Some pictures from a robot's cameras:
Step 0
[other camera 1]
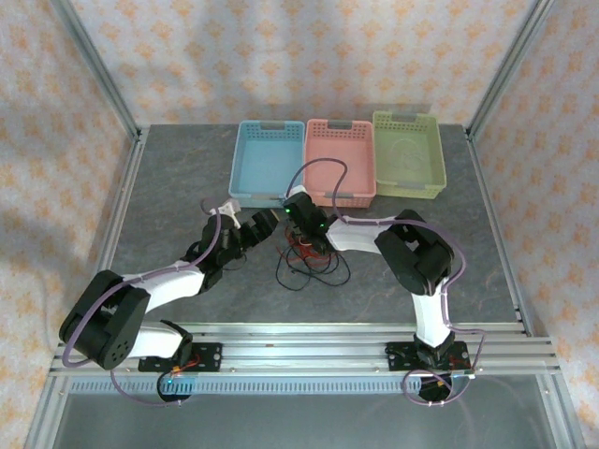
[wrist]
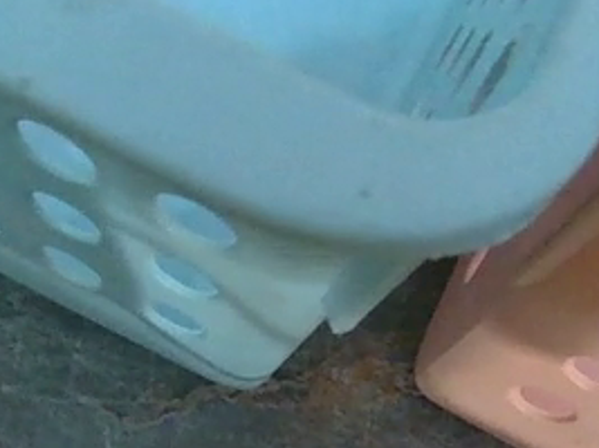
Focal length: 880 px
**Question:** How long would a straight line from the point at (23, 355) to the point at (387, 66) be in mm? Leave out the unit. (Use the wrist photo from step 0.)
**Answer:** 82

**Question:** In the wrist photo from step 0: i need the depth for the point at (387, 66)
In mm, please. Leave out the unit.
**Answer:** 162

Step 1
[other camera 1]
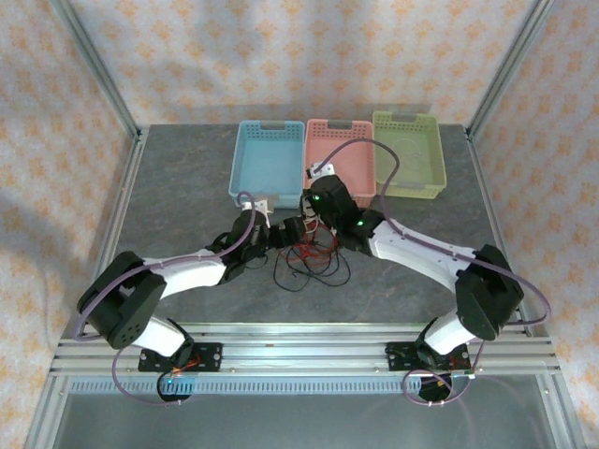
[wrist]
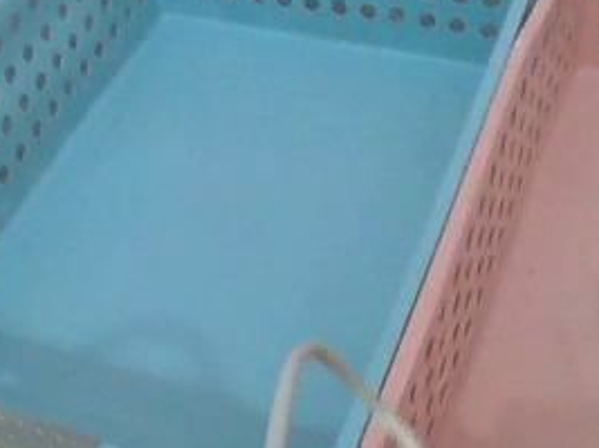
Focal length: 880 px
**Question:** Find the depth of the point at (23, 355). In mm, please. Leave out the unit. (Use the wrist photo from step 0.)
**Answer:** 127

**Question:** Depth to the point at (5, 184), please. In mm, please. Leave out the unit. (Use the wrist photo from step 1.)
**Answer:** 387

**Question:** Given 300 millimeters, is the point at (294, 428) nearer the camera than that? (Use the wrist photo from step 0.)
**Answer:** yes

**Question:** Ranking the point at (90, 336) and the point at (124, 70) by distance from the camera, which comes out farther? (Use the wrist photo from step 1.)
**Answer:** point at (124, 70)

